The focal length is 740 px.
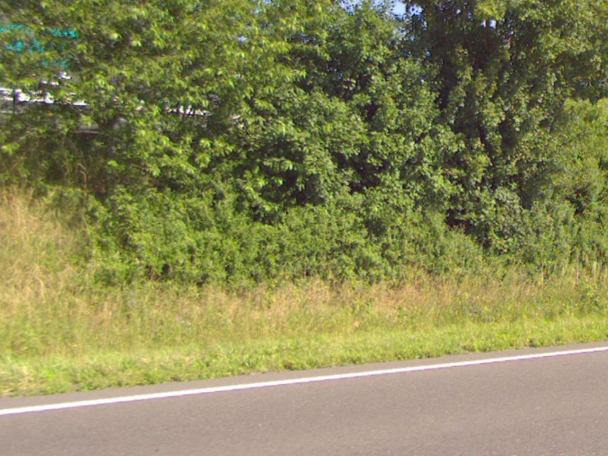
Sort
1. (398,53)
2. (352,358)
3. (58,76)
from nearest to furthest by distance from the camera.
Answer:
(352,358), (58,76), (398,53)

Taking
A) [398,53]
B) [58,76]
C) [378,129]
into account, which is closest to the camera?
[58,76]

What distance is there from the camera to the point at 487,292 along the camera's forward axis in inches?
496

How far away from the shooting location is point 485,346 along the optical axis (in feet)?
28.1

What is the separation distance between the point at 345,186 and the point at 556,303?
4.23m

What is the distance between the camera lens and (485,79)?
13303 mm

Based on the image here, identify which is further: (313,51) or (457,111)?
(457,111)

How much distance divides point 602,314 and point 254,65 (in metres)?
6.80

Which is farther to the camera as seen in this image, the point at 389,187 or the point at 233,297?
the point at 389,187

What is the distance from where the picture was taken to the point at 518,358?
7.95 metres

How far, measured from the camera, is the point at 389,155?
42.9ft

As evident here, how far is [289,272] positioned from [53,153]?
4.07 m

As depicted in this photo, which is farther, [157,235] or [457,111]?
[457,111]

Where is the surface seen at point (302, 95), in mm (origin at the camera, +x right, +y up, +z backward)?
(3, 2038, -12032)

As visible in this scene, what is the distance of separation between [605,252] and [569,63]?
3889 millimetres

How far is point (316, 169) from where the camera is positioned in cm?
1225

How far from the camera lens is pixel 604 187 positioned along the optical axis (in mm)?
15769

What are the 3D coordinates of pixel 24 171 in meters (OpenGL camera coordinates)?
(-4.28, 0.85, -12.36)

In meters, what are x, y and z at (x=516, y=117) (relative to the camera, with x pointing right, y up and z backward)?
(4.07, 2.04, -13.90)

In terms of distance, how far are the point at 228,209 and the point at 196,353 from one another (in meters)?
4.19

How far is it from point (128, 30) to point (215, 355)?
5556 mm

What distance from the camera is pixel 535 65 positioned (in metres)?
15.2

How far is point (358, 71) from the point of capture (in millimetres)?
13819
